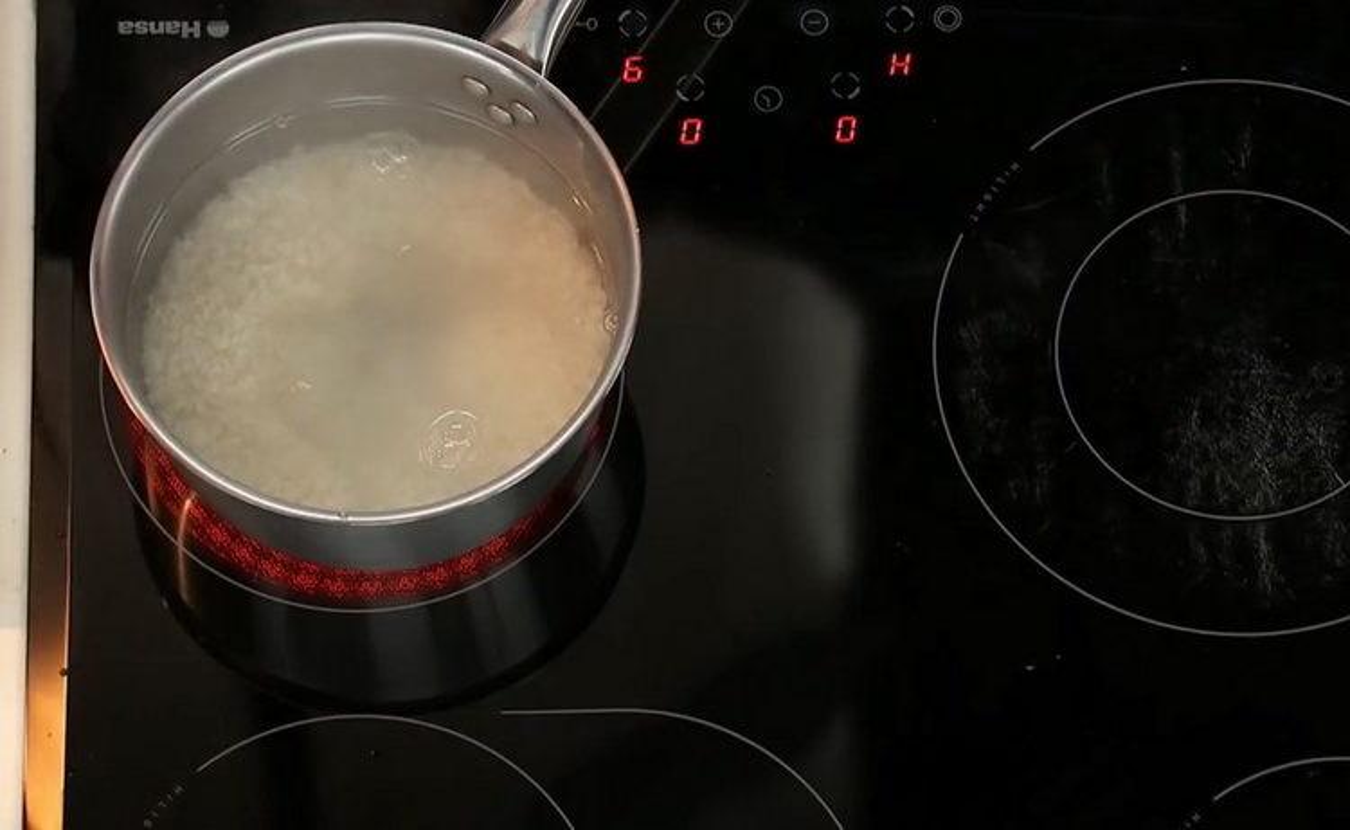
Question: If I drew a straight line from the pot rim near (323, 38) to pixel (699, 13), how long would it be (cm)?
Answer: 14.1 cm.

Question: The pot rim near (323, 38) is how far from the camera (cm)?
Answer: 78.6 cm.

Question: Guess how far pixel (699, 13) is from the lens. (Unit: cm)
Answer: 85.9 cm.

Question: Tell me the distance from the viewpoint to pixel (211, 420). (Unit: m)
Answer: 0.783 m.

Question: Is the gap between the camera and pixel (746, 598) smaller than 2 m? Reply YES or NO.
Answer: YES.

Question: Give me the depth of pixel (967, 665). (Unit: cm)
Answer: 81.2 cm.

